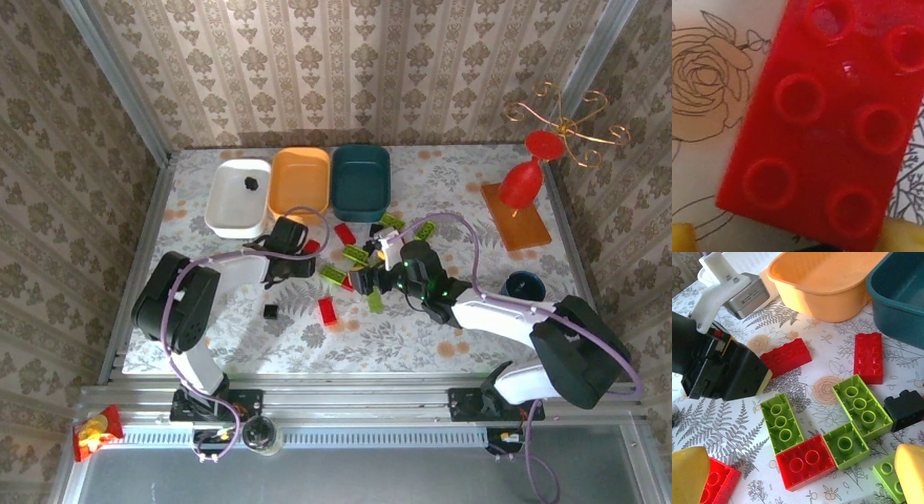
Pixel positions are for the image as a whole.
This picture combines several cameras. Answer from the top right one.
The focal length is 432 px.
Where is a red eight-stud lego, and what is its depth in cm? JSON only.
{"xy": [856, 73], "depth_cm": 8.2}
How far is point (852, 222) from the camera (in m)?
0.081
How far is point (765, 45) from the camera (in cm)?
10.0
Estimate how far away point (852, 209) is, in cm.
8.1
